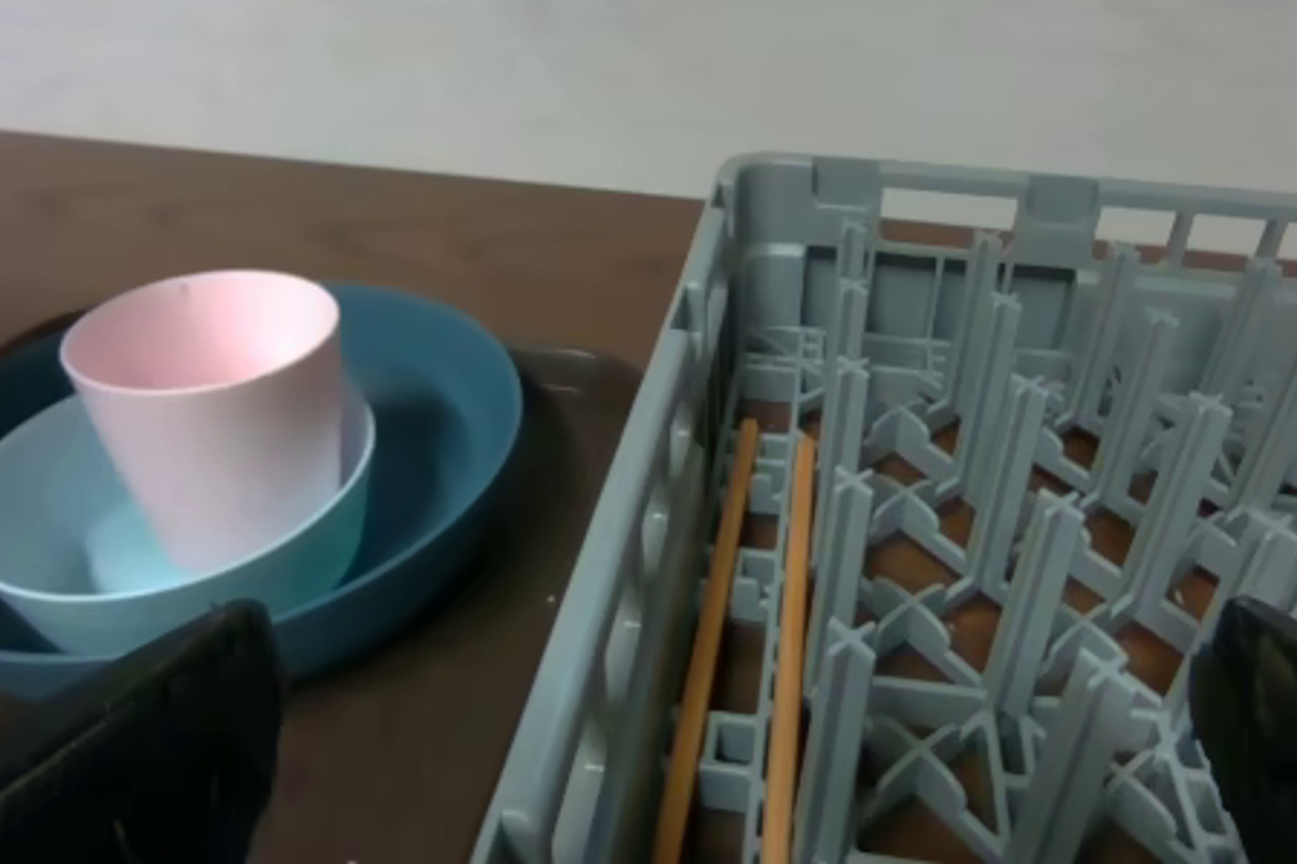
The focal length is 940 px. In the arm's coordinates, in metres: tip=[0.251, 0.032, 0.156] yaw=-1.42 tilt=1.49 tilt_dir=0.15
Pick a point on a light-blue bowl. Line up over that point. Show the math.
Light-blue bowl: pixel (59, 533)
Where the gripper would land: below the image
Gap right in the image: about -0.211 m
Gap up in the image: about 0.162 m
Image right, in the arm's axes = (cos(yaw), sin(yaw)) = (cos(-1.42), sin(-1.42)) = (0.150, -0.989)
Image up, in the arm's axes = (-sin(yaw), cos(yaw)) = (0.989, 0.150)
Move = gap right * image right + gap up * image up = -0.211 * (0.150, -0.989) + 0.162 * (0.989, 0.150) = (0.129, 0.233) m
Target = tip + move = (0.251, 0.032) + (0.129, 0.233) = (0.380, 0.265) m
Length of the move = sqrt(0.129^2 + 0.233^2) = 0.266 m
Lined up already (within 0.02 m)? 0.266 >= 0.02, so no
